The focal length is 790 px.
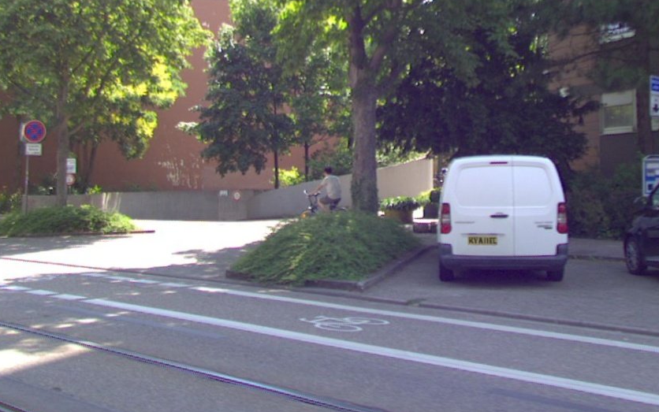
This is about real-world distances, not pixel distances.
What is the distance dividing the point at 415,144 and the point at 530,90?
3011mm

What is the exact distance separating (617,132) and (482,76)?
827cm

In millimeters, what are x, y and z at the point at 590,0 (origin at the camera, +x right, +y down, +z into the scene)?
(5049, -3862, 15030)

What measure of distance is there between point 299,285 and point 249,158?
77.7 ft

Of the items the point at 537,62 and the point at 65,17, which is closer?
the point at 537,62

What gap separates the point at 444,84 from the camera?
18.3 meters

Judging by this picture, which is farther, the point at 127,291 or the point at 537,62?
the point at 537,62

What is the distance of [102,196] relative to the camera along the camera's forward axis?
3758cm

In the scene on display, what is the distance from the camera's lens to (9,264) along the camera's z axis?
15.3 meters

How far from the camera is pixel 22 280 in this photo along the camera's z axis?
40.0 ft

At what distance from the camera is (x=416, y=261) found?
13.5 m

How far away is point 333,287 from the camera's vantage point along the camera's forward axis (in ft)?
34.8

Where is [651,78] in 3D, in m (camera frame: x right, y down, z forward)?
(6.42, -2.47, 15.59)

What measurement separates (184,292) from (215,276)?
4.97ft

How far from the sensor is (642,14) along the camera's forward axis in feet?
51.5

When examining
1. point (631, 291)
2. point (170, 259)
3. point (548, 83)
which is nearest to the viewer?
point (631, 291)

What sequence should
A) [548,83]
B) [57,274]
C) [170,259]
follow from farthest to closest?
[548,83] > [170,259] > [57,274]

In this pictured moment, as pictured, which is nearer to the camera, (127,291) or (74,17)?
(127,291)

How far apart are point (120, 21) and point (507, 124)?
12.5 m

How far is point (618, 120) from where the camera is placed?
24024 millimetres

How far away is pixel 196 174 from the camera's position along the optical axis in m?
46.1

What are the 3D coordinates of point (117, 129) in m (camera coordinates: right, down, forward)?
(-10.05, -3.53, 37.17)

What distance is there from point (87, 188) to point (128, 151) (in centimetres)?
260
